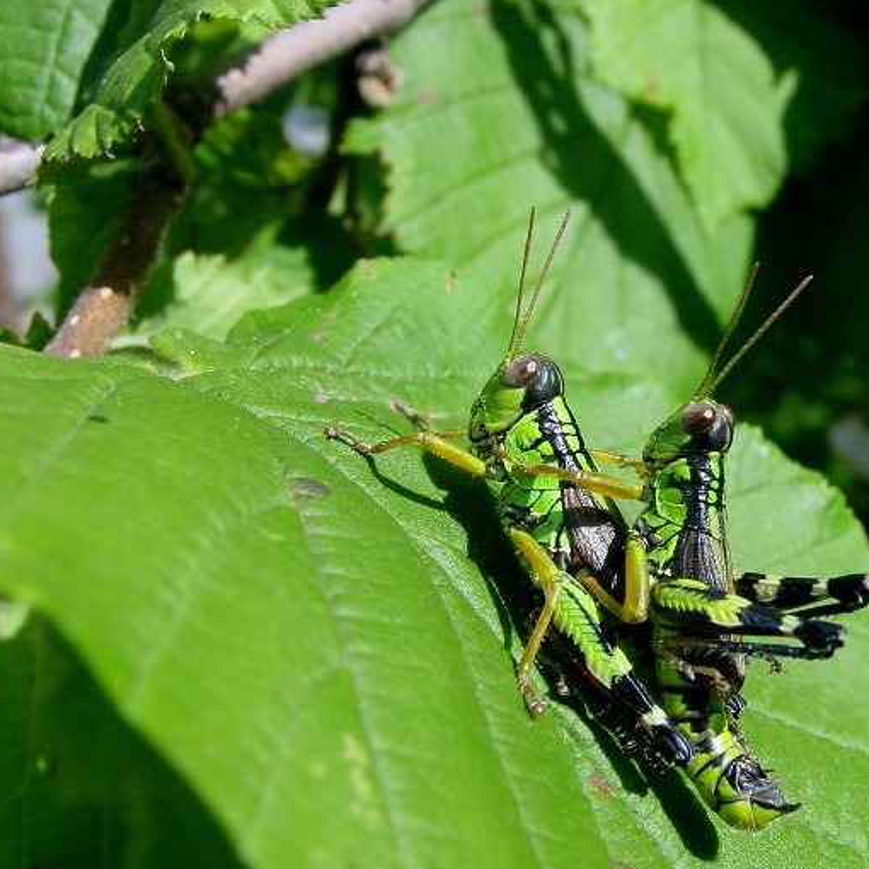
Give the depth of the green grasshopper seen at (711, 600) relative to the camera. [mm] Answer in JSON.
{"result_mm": 92}
